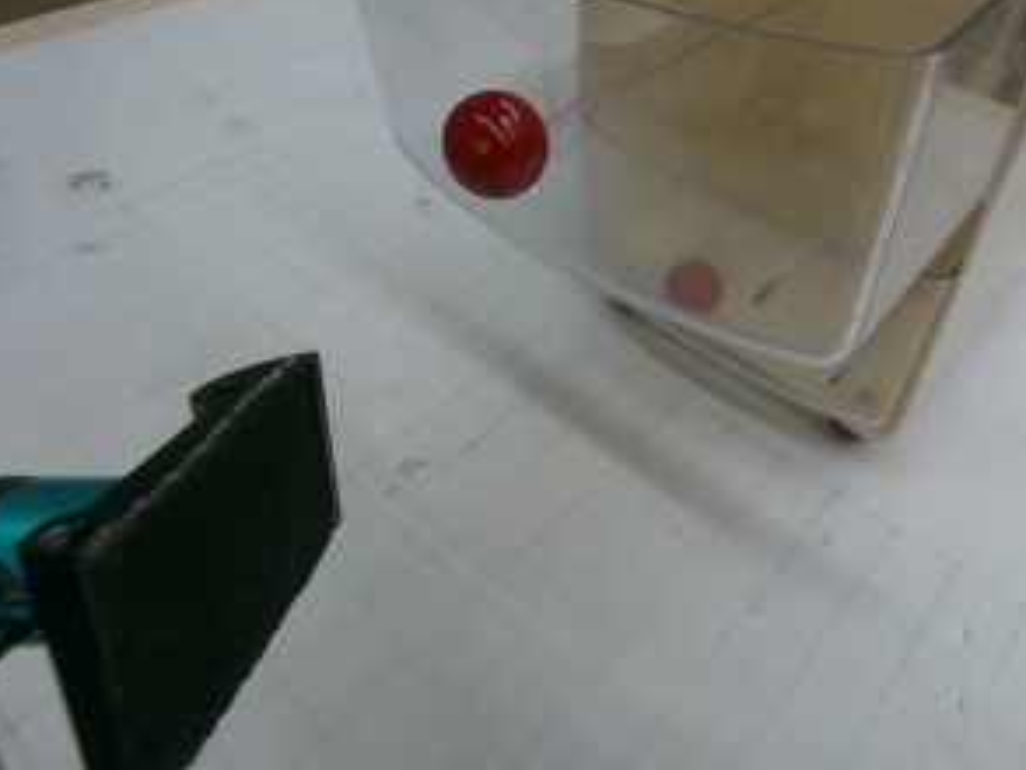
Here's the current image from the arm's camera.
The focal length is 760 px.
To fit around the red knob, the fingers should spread 1.7 centimetres.
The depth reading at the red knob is 11.9 centimetres.
